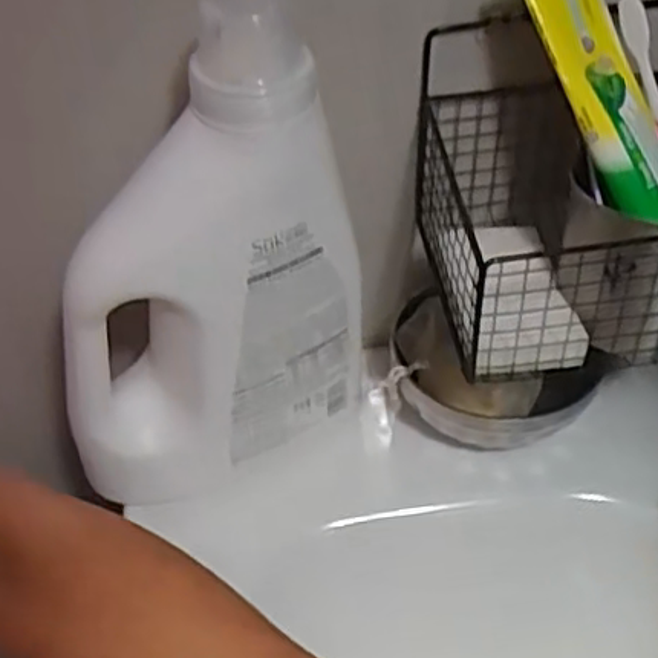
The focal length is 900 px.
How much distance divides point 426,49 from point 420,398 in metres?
0.20

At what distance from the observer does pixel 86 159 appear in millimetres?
587

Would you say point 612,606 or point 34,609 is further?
point 612,606

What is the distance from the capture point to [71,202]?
63.0 centimetres

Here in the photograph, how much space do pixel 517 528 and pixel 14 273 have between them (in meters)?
0.43

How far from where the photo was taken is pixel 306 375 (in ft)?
1.78

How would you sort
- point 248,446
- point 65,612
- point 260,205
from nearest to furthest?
point 65,612
point 260,205
point 248,446

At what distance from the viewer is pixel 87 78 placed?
1.695 feet

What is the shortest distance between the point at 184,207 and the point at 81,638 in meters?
0.22

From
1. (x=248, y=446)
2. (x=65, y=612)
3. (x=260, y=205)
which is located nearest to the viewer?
(x=65, y=612)

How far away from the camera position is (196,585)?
31.7 centimetres

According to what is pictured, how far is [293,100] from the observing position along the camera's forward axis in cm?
42.3

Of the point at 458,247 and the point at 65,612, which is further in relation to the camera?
the point at 458,247

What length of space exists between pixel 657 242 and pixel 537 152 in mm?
151

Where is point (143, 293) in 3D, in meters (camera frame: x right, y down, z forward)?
(-0.096, -0.019, 0.459)

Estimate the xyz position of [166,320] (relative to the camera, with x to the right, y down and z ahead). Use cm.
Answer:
(-9.3, -0.5, 50.8)

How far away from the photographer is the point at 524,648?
0.57 m

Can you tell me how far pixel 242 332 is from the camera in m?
0.49

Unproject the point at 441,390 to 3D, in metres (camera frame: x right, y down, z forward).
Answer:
(0.072, 0.040, 0.579)

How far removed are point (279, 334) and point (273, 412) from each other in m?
0.06

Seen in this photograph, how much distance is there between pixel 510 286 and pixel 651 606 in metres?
0.24

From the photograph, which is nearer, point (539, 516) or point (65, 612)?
point (65, 612)

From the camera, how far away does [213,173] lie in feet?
1.44
